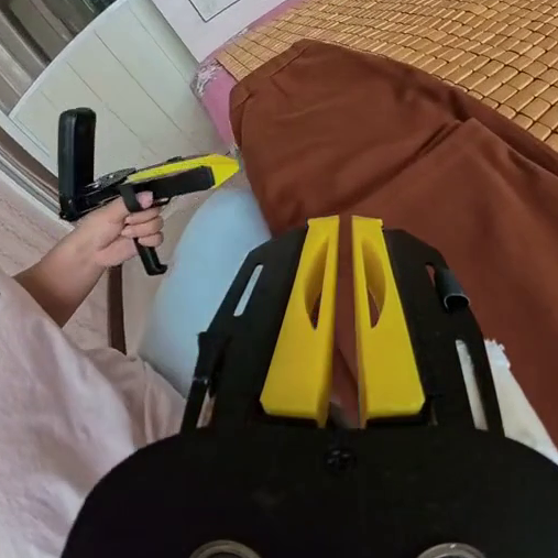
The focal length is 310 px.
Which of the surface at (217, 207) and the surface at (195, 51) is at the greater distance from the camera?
The surface at (195, 51)
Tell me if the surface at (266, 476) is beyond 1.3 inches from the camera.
Yep
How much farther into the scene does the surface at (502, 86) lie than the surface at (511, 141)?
2 inches
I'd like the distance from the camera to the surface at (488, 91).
11 inches
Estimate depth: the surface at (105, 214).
12 inches
